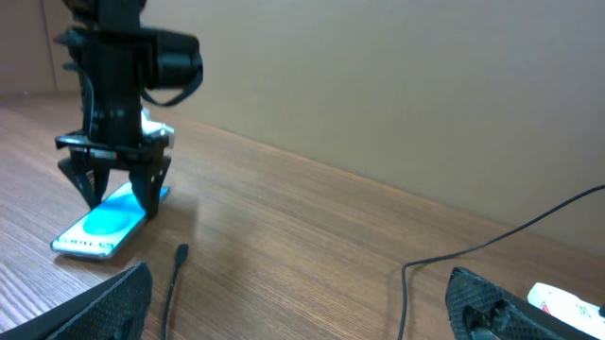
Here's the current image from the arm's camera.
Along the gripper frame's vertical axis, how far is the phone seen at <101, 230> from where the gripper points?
Down 13.5 cm.

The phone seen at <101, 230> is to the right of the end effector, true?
No.

